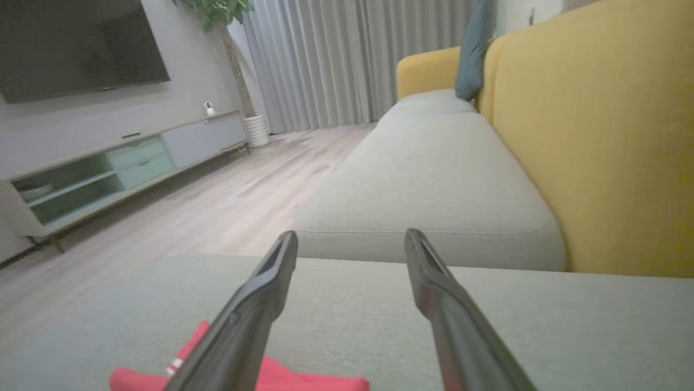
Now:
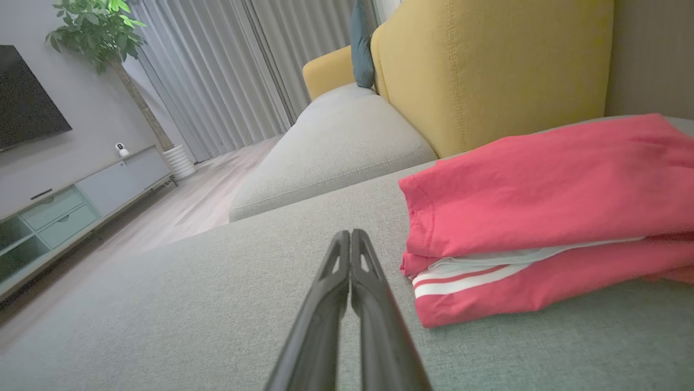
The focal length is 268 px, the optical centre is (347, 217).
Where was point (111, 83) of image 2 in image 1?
[214, 43]
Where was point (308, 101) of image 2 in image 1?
[394, 96]
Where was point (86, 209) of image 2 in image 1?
[165, 159]
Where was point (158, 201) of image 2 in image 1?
[229, 164]
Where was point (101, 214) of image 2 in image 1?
[177, 165]
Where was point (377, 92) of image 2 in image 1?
[478, 109]
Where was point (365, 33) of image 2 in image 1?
[482, 41]
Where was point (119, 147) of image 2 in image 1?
[207, 106]
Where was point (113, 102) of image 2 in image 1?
[211, 62]
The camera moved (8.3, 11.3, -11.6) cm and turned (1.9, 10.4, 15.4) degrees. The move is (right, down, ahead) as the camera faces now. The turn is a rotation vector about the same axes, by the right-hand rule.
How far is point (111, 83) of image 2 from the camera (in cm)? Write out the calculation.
Match in image 1: (214, 43)
Lens distortion: too large to triangulate
Depth by eye: about 277.7 cm
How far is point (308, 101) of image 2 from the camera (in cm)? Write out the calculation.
Match in image 1: (394, 96)
Lens distortion: small
Without the rotation = (394, 96) rotated by (-1.9, -10.4, -15.4) degrees = (313, 105)
Disparity in x = 313 - 308 = 5 px, too small to triangulate
Depth by eye: about 354.0 cm
